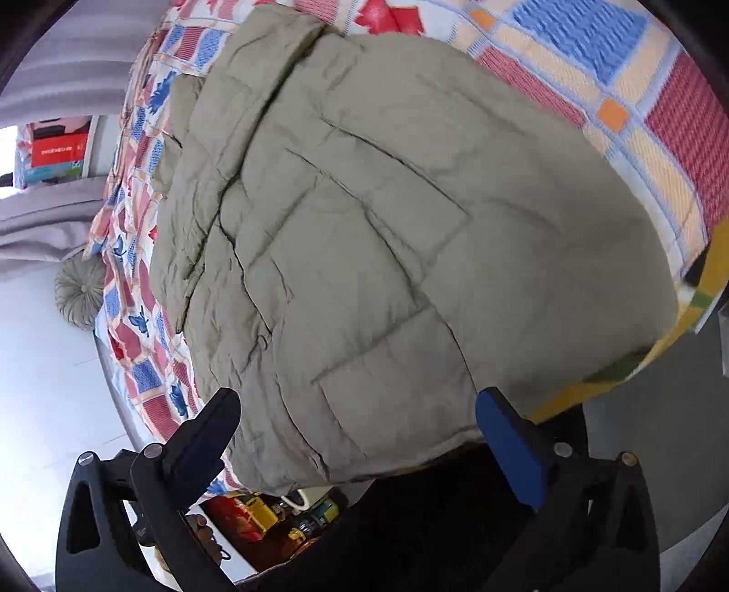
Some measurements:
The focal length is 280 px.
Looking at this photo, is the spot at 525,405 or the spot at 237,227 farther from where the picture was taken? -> spot at 237,227
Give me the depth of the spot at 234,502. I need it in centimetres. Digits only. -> 94.4
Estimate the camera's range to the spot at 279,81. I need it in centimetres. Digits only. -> 18.6
